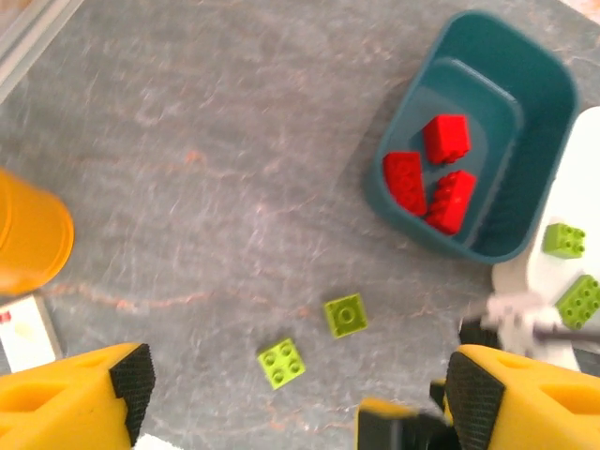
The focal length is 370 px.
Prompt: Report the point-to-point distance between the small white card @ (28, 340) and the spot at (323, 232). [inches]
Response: Just about 10.4 inches.

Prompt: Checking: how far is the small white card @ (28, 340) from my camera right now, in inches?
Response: The camera is 11.3 inches from the small white card @ (28, 340).

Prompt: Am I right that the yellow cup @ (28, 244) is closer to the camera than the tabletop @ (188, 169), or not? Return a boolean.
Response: true

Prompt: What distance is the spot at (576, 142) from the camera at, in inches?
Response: It's 16.8 inches away.

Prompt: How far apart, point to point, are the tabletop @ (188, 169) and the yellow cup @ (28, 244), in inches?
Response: Best guess: 5.7 inches.

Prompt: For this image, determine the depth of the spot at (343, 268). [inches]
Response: Approximately 14.2 inches.

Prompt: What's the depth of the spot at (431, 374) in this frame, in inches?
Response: About 14.1 inches from the camera.

